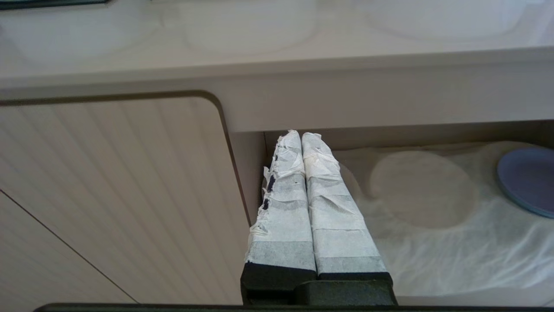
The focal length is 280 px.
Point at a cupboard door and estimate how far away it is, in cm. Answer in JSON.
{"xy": [108, 195], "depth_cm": 44.5}
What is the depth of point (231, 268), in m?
0.61
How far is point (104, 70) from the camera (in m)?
0.32
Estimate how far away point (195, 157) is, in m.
0.39
